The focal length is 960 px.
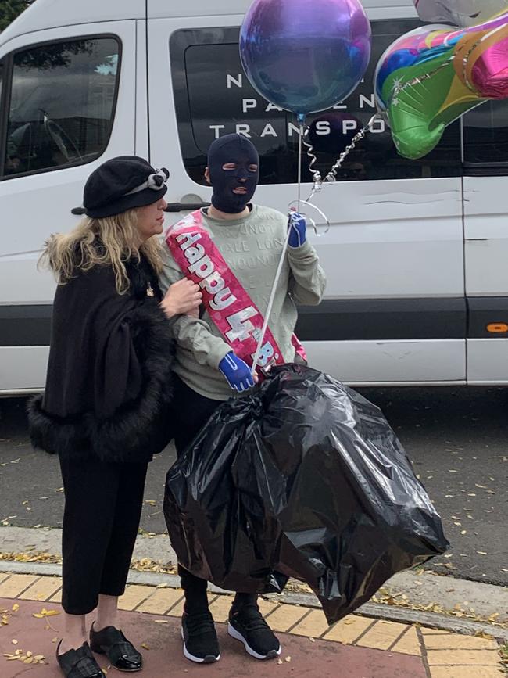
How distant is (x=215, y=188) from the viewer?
302cm

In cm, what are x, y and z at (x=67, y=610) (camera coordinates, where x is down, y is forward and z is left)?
(87, 307, 60)

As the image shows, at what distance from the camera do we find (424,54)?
117 inches

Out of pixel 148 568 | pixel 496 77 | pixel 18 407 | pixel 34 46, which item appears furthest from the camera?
pixel 18 407

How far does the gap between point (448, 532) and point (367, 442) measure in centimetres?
182

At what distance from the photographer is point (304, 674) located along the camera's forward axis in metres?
3.12

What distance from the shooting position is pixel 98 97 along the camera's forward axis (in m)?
5.42

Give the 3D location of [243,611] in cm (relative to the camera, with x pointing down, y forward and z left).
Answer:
(94, 331, 4)

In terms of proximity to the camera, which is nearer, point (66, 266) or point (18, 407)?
point (66, 266)

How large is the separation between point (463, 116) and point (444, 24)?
2281 millimetres

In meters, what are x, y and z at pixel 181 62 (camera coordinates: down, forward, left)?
(-1.54, 5.33, 0.40)

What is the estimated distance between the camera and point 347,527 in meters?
2.69

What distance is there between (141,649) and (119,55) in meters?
3.37

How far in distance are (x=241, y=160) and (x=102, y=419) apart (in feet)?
2.95

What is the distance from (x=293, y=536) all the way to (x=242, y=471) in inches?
9.7

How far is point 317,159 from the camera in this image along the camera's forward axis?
5.22 m

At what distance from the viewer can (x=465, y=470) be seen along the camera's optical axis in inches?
207

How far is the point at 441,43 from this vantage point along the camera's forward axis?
292cm

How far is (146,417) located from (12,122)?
320cm

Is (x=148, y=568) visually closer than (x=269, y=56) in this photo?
No

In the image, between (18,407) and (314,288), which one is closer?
(314,288)

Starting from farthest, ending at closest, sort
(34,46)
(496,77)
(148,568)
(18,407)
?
(18,407), (34,46), (148,568), (496,77)

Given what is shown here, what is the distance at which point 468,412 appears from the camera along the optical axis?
6.33 metres
